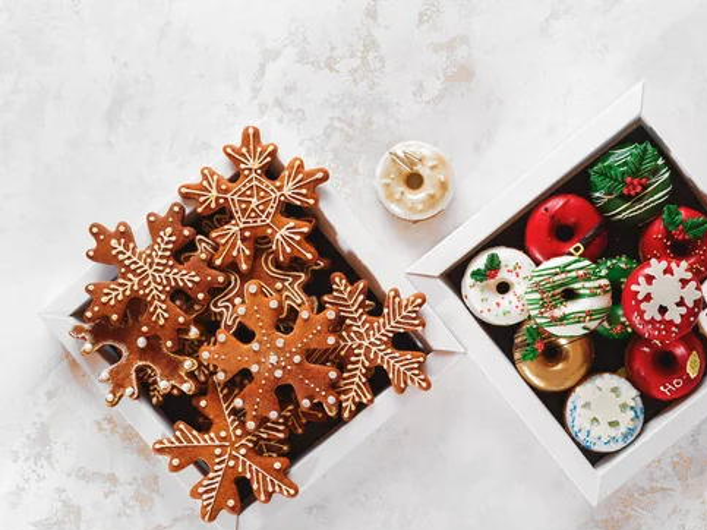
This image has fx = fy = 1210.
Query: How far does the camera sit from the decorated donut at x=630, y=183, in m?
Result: 0.76 m
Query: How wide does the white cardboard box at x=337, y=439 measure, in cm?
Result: 22 cm
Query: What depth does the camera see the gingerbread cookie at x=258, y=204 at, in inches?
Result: 29 in
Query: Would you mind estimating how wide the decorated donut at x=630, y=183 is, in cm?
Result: 5 cm
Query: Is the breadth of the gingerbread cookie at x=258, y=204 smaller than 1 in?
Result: No
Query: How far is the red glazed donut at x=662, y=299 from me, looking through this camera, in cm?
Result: 73 cm
